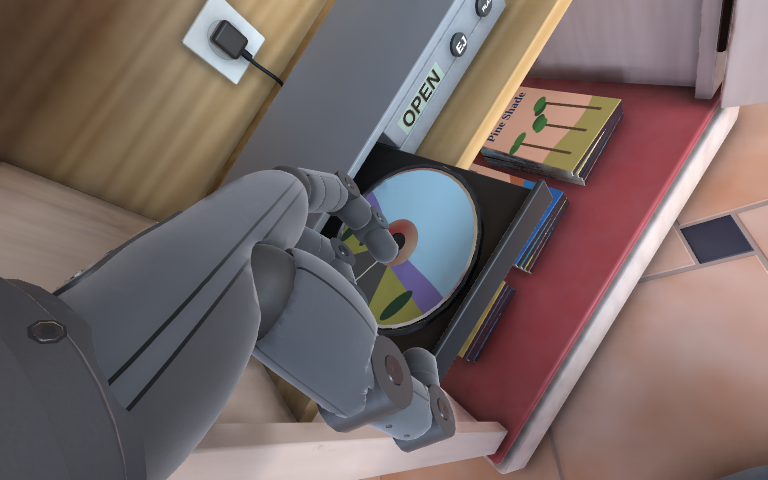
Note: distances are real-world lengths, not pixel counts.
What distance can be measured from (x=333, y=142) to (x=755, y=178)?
26.33 inches

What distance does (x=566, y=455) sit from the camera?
55.4 centimetres

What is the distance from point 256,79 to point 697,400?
0.81 meters

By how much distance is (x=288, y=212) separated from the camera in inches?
4.20

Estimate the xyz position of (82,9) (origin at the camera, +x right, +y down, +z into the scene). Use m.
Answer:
(-0.355, -0.271, 0.410)

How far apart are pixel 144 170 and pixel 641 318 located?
0.80 metres

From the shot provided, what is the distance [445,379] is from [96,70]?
0.66 metres

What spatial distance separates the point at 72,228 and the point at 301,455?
33.7 centimetres

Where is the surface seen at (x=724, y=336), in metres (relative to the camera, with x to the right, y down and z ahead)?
(0.487, 0.138, 0.499)

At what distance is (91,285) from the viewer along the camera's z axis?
2.45 inches

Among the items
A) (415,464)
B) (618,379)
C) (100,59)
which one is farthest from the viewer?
(618,379)

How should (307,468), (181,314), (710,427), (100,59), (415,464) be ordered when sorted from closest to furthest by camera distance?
(181,314) < (307,468) < (415,464) < (100,59) < (710,427)

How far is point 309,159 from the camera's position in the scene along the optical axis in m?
0.32

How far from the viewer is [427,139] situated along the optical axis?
307 millimetres

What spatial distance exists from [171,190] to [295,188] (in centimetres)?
51.9

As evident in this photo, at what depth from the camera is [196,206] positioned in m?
0.09

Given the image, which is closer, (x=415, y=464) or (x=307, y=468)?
(x=307, y=468)

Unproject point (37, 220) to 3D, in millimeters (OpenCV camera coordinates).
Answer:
(-333, -19, 336)

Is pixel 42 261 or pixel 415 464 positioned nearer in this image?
pixel 42 261

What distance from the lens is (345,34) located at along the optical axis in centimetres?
36.9

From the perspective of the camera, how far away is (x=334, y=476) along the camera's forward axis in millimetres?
261

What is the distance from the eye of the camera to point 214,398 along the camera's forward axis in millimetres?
64

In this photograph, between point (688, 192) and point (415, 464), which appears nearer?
point (415, 464)
